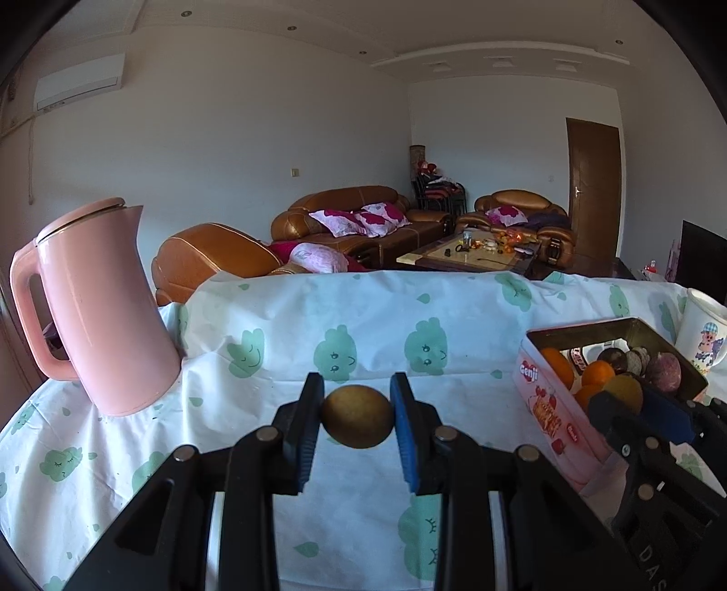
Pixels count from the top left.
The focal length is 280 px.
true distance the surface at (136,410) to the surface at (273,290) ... 8 inches
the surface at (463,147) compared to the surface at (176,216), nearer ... the surface at (176,216)
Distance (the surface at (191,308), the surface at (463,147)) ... 180 inches
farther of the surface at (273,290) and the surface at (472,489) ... the surface at (273,290)
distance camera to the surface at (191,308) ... 12 inches
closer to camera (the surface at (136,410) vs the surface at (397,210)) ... the surface at (136,410)
